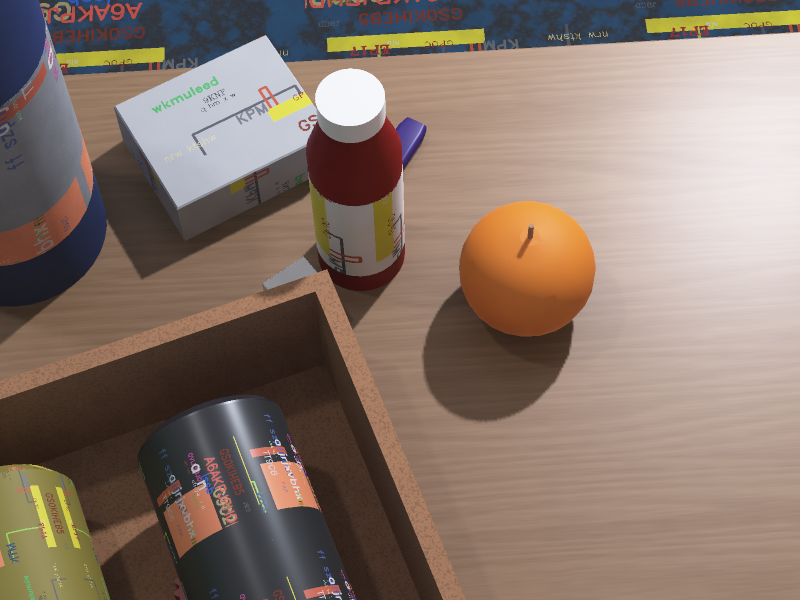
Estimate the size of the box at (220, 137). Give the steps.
True span ≈ 8.9 cm
Endpoints: (145, 175), (306, 96)
Span in pixels = √((306 - 145)² + (175 - 96)²) = 179 px
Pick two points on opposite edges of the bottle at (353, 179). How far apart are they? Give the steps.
True span ≈ 4.2 cm
Endpoints: (309, 182), (402, 177)
Span in pixels = √((402 - 309)² + (182 - 177)²) = 93 px
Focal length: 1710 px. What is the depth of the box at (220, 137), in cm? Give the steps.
Depth = focal length · true span / span in pixels = 1710 · 8.9 / 179 = 85.0 cm
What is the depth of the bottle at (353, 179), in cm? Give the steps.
Depth = focal length · true span / span in pixels = 1710 · 4.2 / 93 = 77.2 cm
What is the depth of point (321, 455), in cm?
79.8
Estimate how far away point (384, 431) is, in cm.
72.4
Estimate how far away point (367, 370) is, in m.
0.738
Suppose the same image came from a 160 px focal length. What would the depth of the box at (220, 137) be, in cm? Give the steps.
Depth = focal length · true span / span in pixels = 160 · 8.9 / 179 = 8.0 cm
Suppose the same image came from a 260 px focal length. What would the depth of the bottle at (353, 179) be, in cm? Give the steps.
Depth = focal length · true span / span in pixels = 260 · 4.2 / 93 = 11.7 cm
